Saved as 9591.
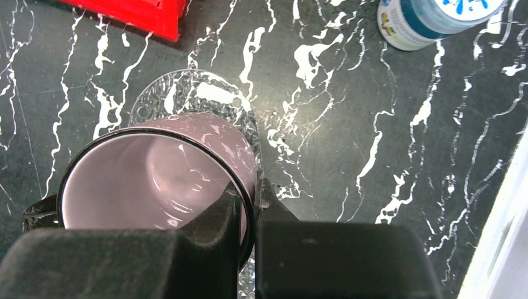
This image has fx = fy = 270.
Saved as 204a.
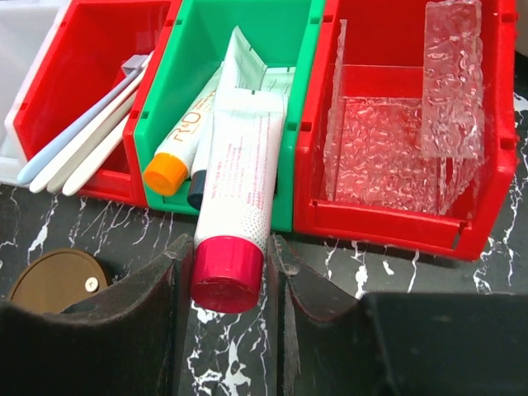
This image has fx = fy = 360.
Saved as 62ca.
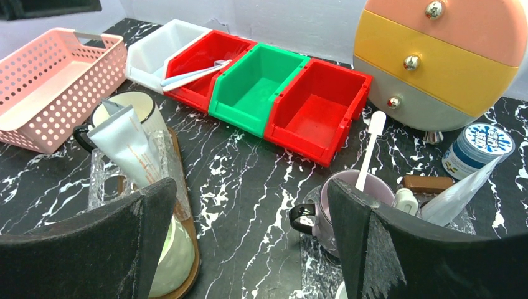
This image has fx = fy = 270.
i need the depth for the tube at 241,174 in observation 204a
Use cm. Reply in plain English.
It's about 15.6 cm away.
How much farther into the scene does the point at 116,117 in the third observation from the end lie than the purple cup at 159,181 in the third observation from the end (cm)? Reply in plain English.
My estimate is 7.2 cm.
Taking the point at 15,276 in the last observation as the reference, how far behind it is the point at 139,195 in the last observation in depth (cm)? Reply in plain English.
That's about 5.6 cm.
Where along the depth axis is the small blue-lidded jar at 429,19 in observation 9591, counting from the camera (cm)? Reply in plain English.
Approximately 19.7 cm.
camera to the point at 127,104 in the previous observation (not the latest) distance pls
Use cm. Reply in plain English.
About 32.5 cm.
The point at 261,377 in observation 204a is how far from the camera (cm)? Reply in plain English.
Approximately 25.5 cm.
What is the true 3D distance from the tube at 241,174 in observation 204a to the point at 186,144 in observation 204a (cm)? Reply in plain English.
Somewhere around 12.0 cm.
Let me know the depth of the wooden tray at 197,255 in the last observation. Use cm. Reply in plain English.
Looks like 33.8 cm.
